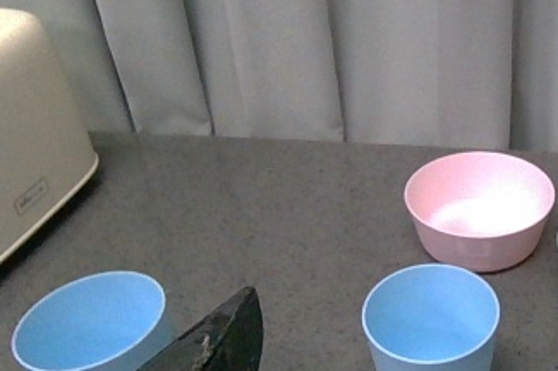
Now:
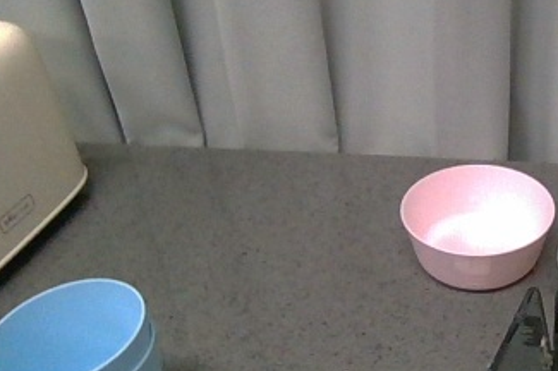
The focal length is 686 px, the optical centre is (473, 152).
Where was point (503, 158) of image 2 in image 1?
[505, 147]
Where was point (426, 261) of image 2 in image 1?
[429, 244]
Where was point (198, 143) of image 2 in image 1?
[206, 131]
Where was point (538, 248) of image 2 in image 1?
[538, 231]
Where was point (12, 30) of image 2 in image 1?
[27, 18]
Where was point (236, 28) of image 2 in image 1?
[244, 18]
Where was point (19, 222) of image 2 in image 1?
[34, 205]
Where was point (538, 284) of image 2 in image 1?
[538, 266]
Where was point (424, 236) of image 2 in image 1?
[428, 219]
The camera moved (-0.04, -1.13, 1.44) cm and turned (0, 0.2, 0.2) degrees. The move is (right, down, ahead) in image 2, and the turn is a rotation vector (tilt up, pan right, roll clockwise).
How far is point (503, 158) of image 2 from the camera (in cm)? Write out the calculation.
Match in image 1: (505, 147)
Lens distortion: small
Corrected for the turn = (505, 147) rotated by (0, -0.2, -0.2) degrees = (503, 147)
Shift in y = 147 - 158 = -11 px
Pixels from centre = 147 - 152 = -5 px
Depth = (focal length · move down - pixels from centre · move ahead) / shift = (686 · (-1.13) - (-5) · 1.44) / (-11) = (-775.18 - (-7.2)) / (-11) = -767.98 / (-11) = 69.8 cm
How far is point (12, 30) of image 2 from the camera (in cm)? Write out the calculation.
Match in image 1: (27, 18)
Lens distortion: too large to triangulate
Depth by eye ≈ 54.5 cm
